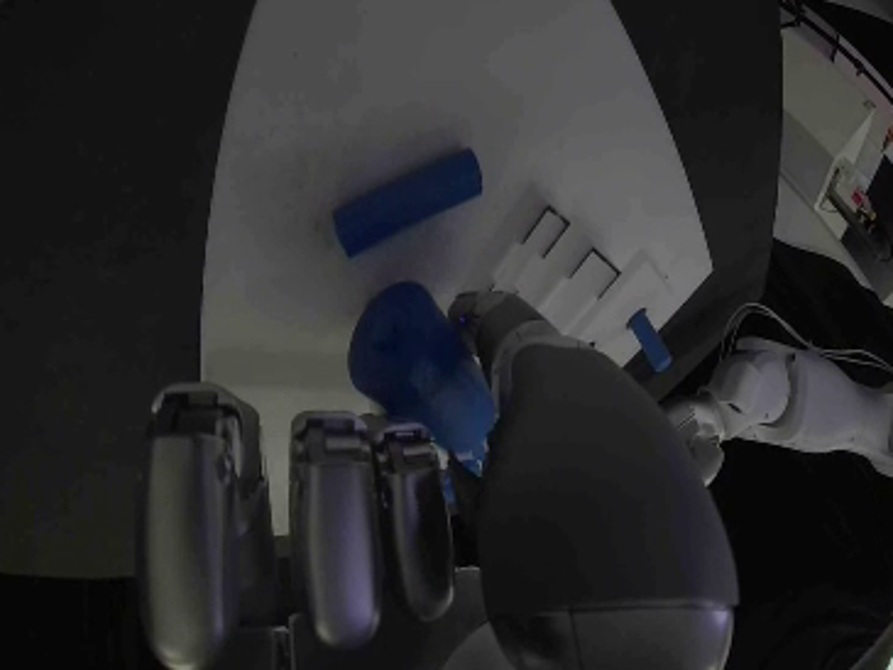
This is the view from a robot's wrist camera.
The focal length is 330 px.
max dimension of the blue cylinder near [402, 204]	5.2 cm
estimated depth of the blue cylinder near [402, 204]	10.2 cm
